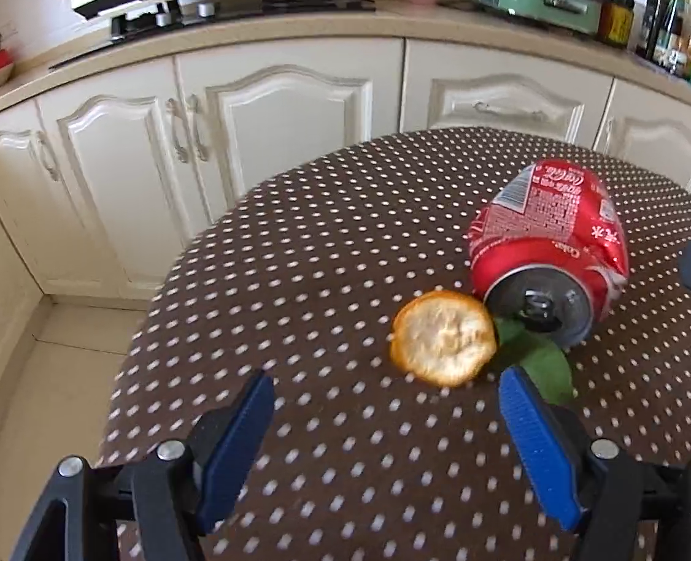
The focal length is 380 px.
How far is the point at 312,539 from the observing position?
11.2 centimetres

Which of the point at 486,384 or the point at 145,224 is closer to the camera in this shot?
the point at 486,384

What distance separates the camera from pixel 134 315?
1102 millimetres

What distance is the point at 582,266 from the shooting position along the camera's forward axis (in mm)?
134

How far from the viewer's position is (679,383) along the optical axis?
140 millimetres

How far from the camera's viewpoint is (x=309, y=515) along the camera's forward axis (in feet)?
0.391

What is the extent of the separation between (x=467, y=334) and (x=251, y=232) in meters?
0.150

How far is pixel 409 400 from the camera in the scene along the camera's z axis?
6.01 inches

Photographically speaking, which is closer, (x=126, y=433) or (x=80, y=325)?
(x=126, y=433)

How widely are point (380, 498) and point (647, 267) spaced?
0.236m

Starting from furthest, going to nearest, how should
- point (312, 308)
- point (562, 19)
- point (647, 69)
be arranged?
point (562, 19) > point (647, 69) > point (312, 308)

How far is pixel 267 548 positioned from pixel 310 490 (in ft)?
0.096

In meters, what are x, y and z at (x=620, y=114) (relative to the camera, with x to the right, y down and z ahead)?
(0.532, -0.330, 0.544)

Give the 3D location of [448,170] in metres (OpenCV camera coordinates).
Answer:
(0.081, -0.088, 0.283)

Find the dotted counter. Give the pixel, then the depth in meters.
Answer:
[357,509], 0.121 meters

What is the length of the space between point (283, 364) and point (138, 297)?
3.467ft

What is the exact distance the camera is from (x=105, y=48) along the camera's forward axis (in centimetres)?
54.5

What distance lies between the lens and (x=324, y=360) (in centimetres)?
16.7
